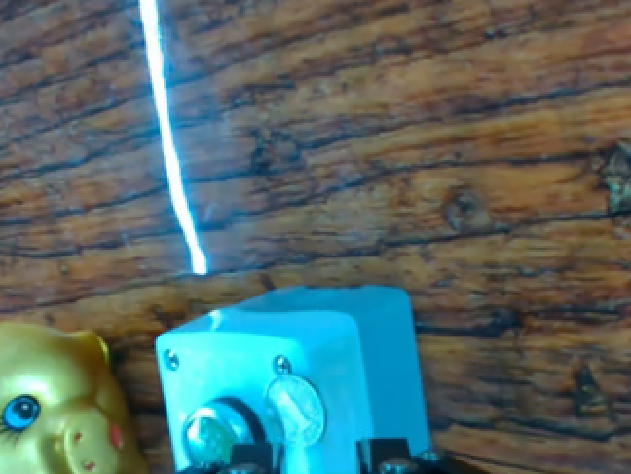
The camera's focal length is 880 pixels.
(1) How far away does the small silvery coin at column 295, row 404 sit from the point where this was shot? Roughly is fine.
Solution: 29 centimetres
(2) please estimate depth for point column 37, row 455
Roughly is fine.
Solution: 37 centimetres
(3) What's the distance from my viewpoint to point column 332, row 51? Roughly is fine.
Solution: 34 centimetres
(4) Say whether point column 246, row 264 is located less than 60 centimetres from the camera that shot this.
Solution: yes
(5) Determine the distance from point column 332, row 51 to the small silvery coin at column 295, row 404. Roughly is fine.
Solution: 14 centimetres
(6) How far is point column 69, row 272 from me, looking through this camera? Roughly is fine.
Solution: 47 centimetres
